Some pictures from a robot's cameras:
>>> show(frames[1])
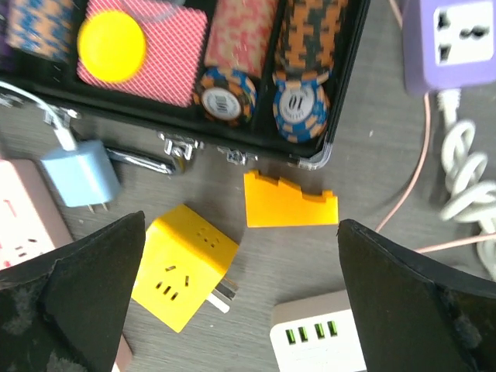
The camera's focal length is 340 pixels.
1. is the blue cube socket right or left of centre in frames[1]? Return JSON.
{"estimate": "left"}
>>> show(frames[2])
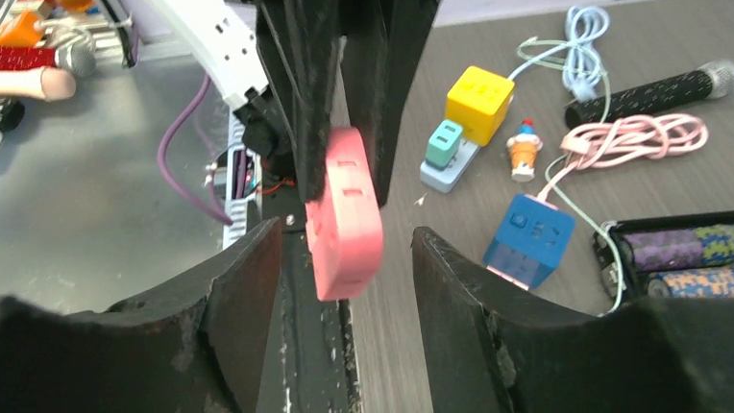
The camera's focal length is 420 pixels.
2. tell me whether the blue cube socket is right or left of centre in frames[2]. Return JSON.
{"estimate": "right"}
